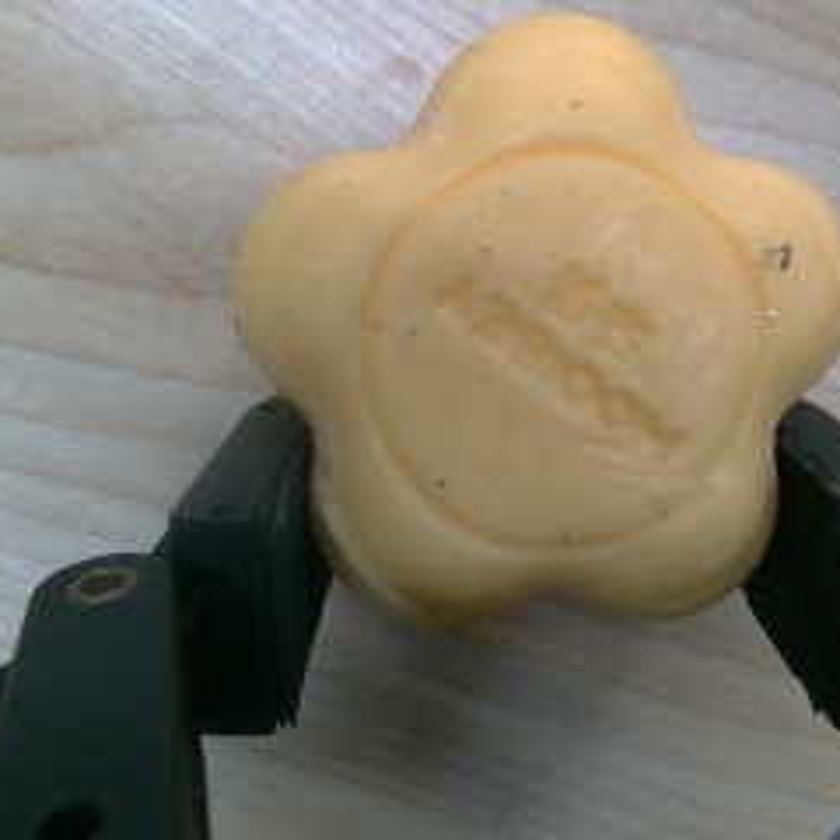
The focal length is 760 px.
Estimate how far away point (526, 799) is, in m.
0.125
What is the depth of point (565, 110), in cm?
6.7
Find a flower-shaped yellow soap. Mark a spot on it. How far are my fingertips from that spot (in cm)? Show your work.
Where the fingertips would meet: at (545, 463), depth: about 11.2 cm
Flower-shaped yellow soap: at (544, 288), depth: about 6.6 cm
Ahead = object depth - fingertip depth = 6.6 - 11.2 = -4.6 cm
Right of the fingertips: about -0.4 cm
Down from the fingertips: about -1.8 cm
Distance = sqrt(ahead^2 + right^2 + down^2) = sqrt((-4.6)^2 + (-0.4)^2 + (-1.8)^2) = 5.0 cm
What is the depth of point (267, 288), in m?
0.071
